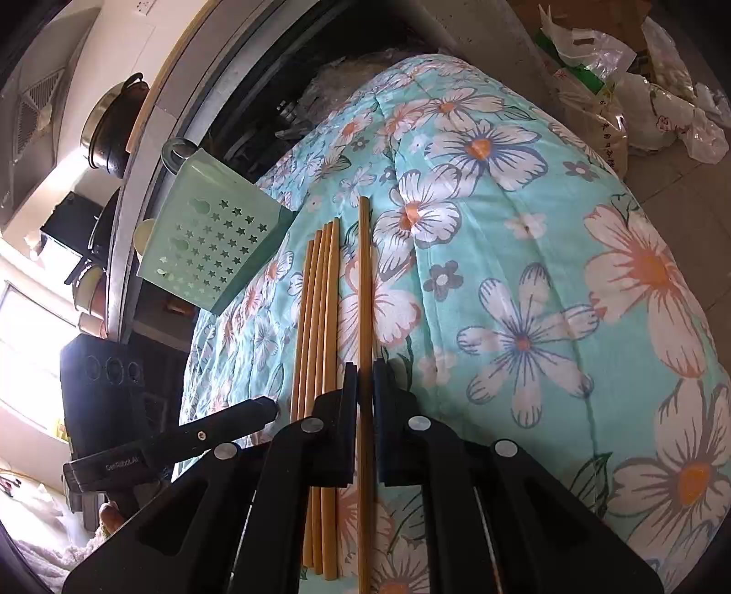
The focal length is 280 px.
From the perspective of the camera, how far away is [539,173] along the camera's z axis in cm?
9.8

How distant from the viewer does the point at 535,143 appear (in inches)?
4.16

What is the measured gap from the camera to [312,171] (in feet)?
0.995

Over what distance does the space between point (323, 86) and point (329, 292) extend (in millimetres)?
452

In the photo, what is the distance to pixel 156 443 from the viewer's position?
0.344ft

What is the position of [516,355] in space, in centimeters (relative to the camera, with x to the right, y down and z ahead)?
(4.9, 1.7, 7.9)

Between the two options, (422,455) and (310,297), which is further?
(310,297)

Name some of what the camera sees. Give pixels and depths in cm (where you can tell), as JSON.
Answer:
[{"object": "pot", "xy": [114, 128]}, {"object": "quilt", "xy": [525, 274], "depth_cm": 8.5}, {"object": "single chopstick", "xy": [364, 283], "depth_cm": 14.8}]

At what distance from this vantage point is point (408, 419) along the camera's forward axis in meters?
0.083

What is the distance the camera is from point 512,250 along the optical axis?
0.092 m

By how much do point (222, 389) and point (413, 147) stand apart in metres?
0.288

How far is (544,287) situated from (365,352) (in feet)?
0.271

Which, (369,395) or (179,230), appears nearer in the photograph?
(369,395)

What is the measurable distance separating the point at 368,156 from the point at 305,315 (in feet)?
0.456

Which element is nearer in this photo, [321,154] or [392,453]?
[392,453]

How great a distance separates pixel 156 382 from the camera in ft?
4.107

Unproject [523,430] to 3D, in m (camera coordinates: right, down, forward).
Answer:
(0.049, 0.039, 0.069)

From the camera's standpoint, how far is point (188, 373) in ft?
1.301
